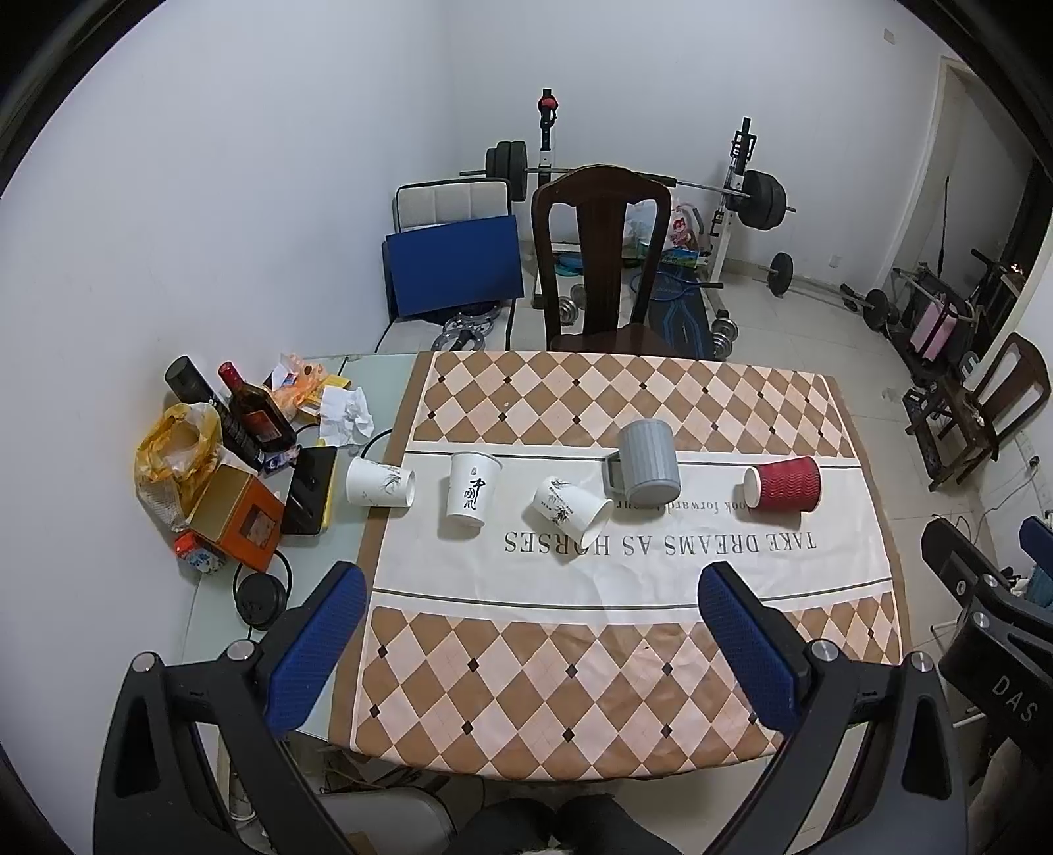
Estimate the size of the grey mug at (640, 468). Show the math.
Physical span ≈ 11.3 cm
Endpoints: (633, 422), (646, 506)
Span in pixels = √((646 − 633)² + (506 − 422)²) = 85 px
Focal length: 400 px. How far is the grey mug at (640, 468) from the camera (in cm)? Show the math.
Depth = focal length × physical span / span in pixels = 400 × 11.3 / 85 = 53.2 cm
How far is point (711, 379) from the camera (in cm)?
66.9
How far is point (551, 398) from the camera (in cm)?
65.0
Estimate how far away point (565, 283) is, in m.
1.98
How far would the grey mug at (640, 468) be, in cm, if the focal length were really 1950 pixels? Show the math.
Depth = focal length × physical span / span in pixels = 1950 × 11.3 / 85 = 259.2 cm
